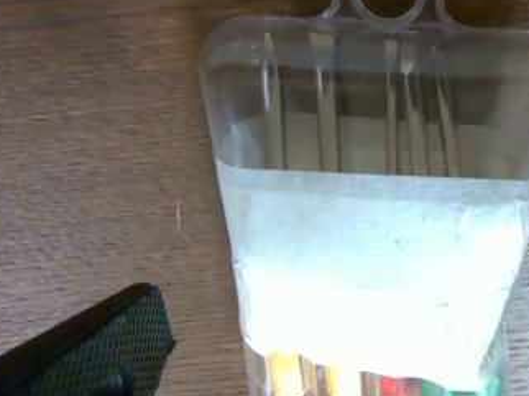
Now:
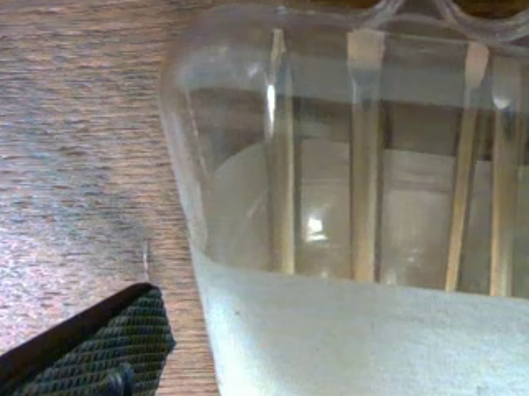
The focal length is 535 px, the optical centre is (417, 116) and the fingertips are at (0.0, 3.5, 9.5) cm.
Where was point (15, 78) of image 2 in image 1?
[94, 80]
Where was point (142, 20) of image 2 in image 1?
[179, 37]
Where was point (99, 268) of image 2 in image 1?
[145, 221]
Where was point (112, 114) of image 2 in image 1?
[158, 103]
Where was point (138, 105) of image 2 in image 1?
[175, 96]
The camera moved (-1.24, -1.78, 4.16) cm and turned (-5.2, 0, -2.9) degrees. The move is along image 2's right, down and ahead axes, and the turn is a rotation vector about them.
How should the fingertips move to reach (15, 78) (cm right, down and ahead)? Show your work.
Same point in image 1: (94, 80)
Lens distortion: small
Without the rotation = (94, 80) rotated by (5.2, 0, 2.9) degrees = (94, 14)
Parallax in x = 94 − 15 = 79 px
Pixels from centre = 94 − 417 = -323 px
Depth = (focal length × move right − pixels from centre × move ahead) ÷ parallax = (535 × (-1.24) − (-323) × 4.16) ÷ 79 = (-663.4 − (-1343.68)) ÷ 79 = 680.28 ÷ 79 = 8.6 cm
Right of the camera = (x − centre x) × depth ÷ focal length = (15 − 417) × 8.6 ÷ 535 = -6.5 cm
Down from the camera = (y − centre y) × depth ÷ focal length = (78 − 116) × 8.6 ÷ 535 = -0.6 cm
From the fingertips = (right, down, depth) − fingertips = (-6.5, -0.6, 8.6) − (0.0, 3.5, 9.5) = (-6.5, -4.1, -0.9) cm
If I closed now, would that point be between the fingertips? no
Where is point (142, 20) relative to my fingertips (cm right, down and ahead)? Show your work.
Same point in image 1: (179, 37)
Lens distortion: small
Without the rotation = (179, 37) rotated by (5.2, 0, 2.9) degrees = (180, -26)
Parallax in y = -26 − 20 = -46 px
Pixels from centre = -26 − 116 = -142 px
Depth = (focal length × move down − pixels from centre × move ahead) ÷ parallax = (535 × (-1.78) − (-142) × 4.16) ÷ (-46) = (-952.3 − (-590.72)) ÷ (-46) = -361.58 ÷ (-46) = 7.9 cm
Right of the camera = (x − centre x) × depth ÷ focal length = (142 − 417) × 7.9 ÷ 535 = -4.1 cm
Down from the camera = (y − centre y) × depth ÷ focal length = (20 − 116) × 7.9 ÷ 535 = -1.4 cm
From the fingertips = (right, down, depth) − fingertips = (-4.1, -1.4, 7.9) − (0.0, 3.5, 9.5) = (-4.1, -4.9, -1.6) cm
If I closed now, would that point be between the fingertips? no
